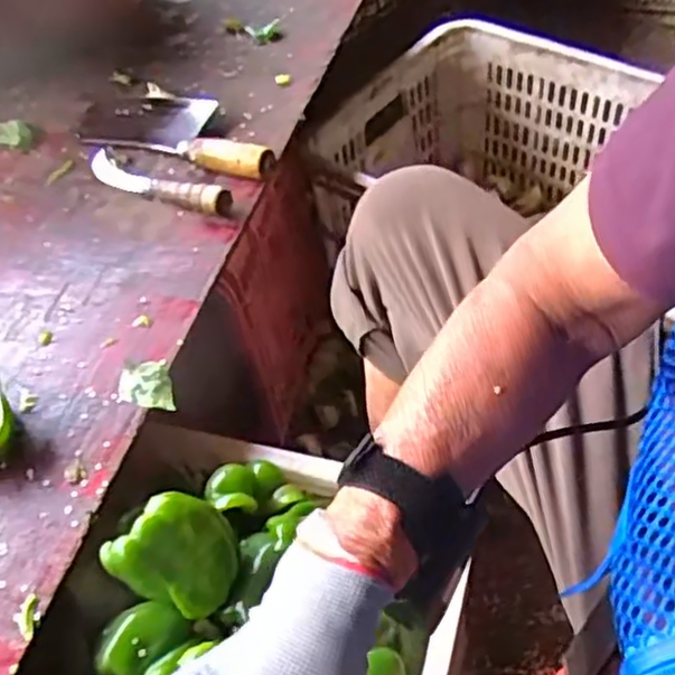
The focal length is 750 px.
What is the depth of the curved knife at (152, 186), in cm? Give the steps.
Opposite edges: (90, 162), (231, 208)
Actual size across the view ~ 14.2 cm
Apparent size = sqrt((231 - 90)**2 + (208 - 162)**2) = 148 px
Distance from the camera = focal length * actual size / apparent size = 750 * 14.2 / 148 = 72.0 cm
